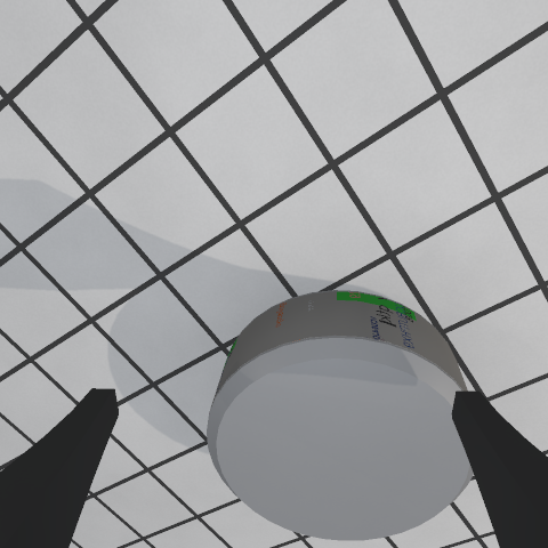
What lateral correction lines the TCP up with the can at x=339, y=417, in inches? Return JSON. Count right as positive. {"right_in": 0.6}
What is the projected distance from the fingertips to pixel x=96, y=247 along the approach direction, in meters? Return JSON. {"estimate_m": 0.053}
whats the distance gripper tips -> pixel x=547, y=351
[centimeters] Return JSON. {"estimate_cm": 9.9}
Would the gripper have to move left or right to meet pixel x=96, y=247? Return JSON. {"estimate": "left"}
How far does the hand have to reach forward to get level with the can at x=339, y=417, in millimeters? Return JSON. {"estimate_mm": 12}
